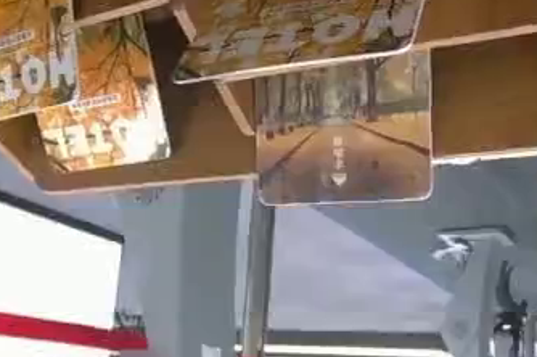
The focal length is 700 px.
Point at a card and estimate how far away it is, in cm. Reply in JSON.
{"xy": [340, 114], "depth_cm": 20.3}
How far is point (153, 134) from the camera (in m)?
0.230
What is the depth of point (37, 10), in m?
0.199
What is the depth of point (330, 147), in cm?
20.6
